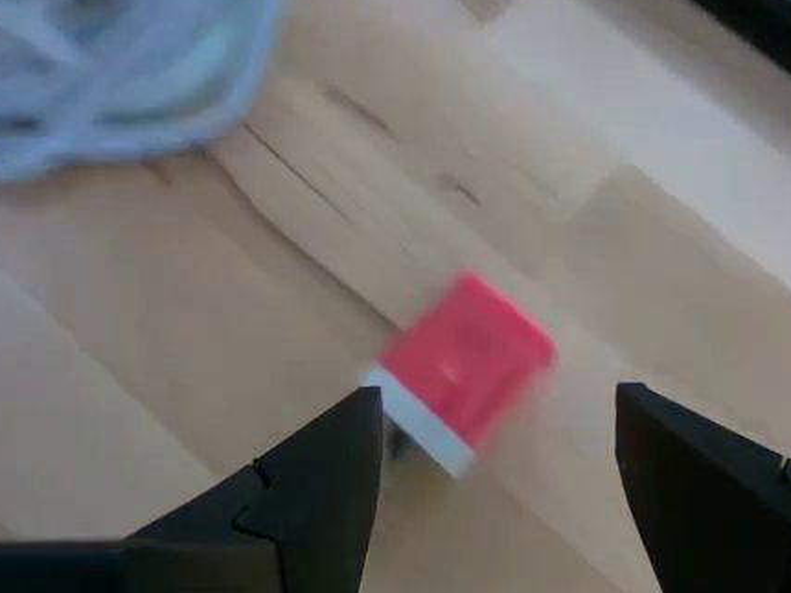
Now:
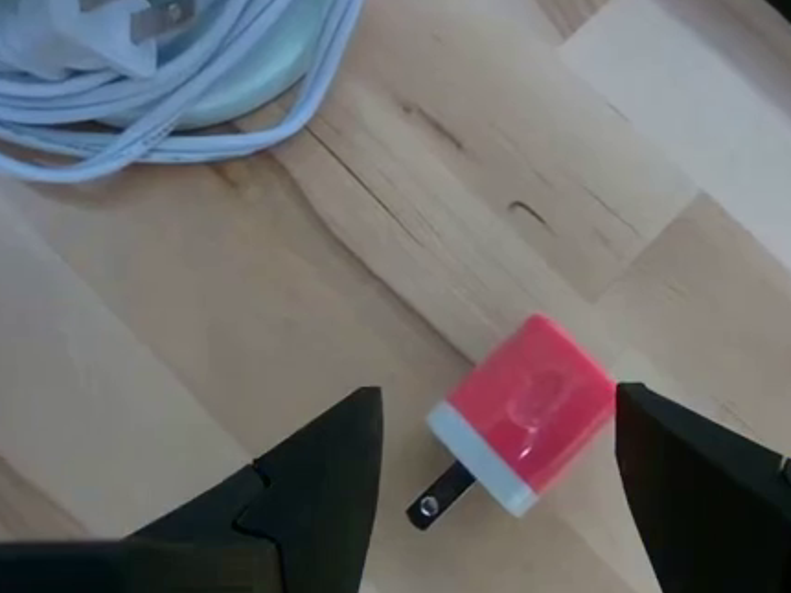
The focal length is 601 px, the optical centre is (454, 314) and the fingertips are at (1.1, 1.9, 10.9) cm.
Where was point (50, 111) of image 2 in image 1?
out of view
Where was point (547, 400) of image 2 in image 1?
[484, 361]
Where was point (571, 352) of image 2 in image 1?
[508, 315]
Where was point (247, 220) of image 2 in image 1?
[179, 211]
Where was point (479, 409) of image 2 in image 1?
[414, 373]
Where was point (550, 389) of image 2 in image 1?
[487, 351]
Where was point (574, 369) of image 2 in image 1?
[512, 331]
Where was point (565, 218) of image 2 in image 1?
[493, 191]
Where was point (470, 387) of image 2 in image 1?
[402, 352]
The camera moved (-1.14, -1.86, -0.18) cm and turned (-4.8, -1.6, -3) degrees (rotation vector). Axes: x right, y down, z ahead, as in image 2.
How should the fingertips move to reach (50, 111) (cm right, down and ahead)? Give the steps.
Same point in image 1: out of view, so can't triangulate
Estimated depth ≈ 14.0 cm
Right of the camera = (x − centre x) × depth ÷ focal length = (50 − 454) × 14.0 ÷ 601 = -9.4 cm
Down from the camera = (y − centre y) × depth ÷ focal length = (111 − 314) × 14.0 ÷ 601 = -4.7 cm
From the fingertips = (right, down, depth) − fingertips = (-9.4, -4.7, 14.0) − (1.1, 1.9, 10.9) = (-10.5, -6.6, 3.1) cm
Would closing now pinch that exact spot? no
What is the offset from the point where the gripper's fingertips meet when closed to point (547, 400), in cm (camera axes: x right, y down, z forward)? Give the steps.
Same point in image 1: (484, 361)
Lens distortion: small
Without the rotation = (484, 361) rotated by (4.8, 1.6, 3) degrees = (500, 313)
Disparity in y = 313 − 400 = -87 px
Pixels from centre = 313 − 314 = -1 px
Depth = (focal length × move down − pixels from centre × move ahead) ÷ disparity = (601 × (-1.86) − (-1) × (-0.18)) ÷ (-87) = (-1117.86 − 0.18) ÷ (-87) = -1118.04 ÷ (-87) = 12.9 cm
Right of the camera = (x − centre x) × depth ÷ focal length = (547 − 454) × 12.9 ÷ 601 = 2.0 cm
Down from the camera = (y − centre y) × depth ÷ focal length = (400 − 314) × 12.9 ÷ 601 = 1.8 cm
From the fingertips = (right, down, depth) − fingertips = (2.0, 1.8, 12.9) − (1.1, 1.9, 10.9) = (0.9, -0.1, 2.0) cm
Would closing now pinch that exact spot? no
